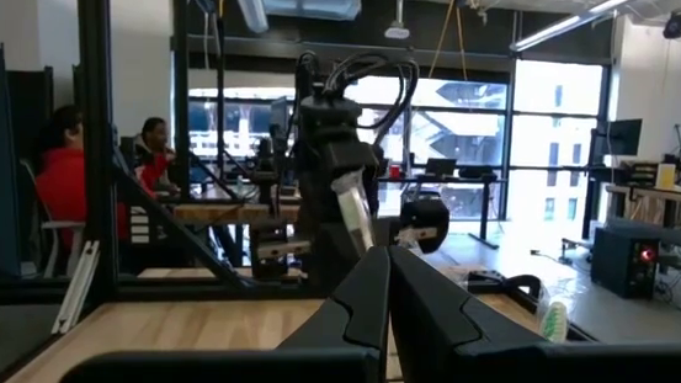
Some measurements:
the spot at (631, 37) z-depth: 458 cm
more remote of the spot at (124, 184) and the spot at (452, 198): the spot at (452, 198)
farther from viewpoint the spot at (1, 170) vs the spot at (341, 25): the spot at (341, 25)
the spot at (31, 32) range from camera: 323 cm
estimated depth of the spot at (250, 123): 392 cm
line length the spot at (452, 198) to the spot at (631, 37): 287 cm
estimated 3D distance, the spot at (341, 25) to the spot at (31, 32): 275 cm
